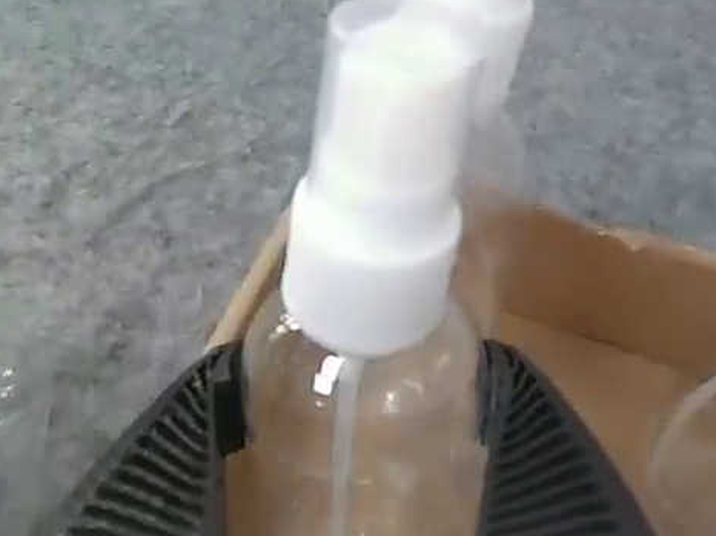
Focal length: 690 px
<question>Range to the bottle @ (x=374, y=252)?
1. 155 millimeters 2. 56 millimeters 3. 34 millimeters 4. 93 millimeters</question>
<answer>4</answer>
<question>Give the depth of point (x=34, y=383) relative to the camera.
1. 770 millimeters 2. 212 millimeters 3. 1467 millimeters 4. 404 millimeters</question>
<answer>2</answer>
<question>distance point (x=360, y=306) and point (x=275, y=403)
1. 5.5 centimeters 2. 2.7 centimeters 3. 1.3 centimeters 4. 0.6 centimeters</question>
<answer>2</answer>
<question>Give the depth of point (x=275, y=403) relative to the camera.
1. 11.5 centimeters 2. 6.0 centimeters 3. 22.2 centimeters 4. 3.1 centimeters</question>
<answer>1</answer>
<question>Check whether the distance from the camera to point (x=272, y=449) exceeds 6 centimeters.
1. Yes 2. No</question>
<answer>1</answer>
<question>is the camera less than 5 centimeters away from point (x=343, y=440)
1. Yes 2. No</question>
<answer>2</answer>
